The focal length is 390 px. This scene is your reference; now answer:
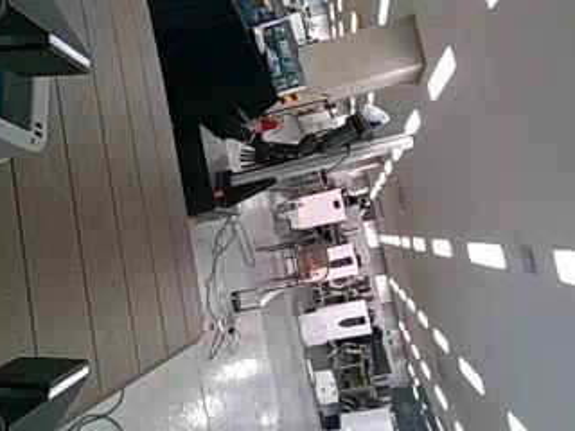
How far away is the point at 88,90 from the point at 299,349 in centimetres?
545.7

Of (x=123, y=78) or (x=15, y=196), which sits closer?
(x=15, y=196)

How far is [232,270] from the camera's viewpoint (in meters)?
3.44

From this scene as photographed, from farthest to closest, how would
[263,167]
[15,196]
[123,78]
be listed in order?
[263,167] → [123,78] → [15,196]

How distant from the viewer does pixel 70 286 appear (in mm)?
451

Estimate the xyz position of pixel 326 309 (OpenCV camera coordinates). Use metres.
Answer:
(0.594, 1.455, 5.986)

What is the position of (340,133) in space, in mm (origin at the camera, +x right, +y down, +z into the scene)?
(312, -482, 2299)

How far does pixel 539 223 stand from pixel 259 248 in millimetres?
2631

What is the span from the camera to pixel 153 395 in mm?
1985

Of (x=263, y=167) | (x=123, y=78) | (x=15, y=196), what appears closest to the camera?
(x=15, y=196)

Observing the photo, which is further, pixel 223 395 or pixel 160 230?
pixel 223 395

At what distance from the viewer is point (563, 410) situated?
3704 millimetres

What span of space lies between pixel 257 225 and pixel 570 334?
3.18 metres

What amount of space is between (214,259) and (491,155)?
9.819 feet

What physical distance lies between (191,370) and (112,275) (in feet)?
6.94

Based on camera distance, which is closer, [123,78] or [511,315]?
[123,78]

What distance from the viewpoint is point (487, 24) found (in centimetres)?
356.2

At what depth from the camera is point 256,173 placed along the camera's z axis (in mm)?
2518

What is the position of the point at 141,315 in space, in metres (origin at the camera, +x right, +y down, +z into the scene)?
(-0.216, 0.148, 0.566)

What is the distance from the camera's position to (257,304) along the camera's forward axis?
3620 millimetres

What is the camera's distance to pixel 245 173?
253.7cm

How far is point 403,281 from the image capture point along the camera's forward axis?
8.35 metres

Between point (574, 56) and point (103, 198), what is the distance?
314.6 centimetres
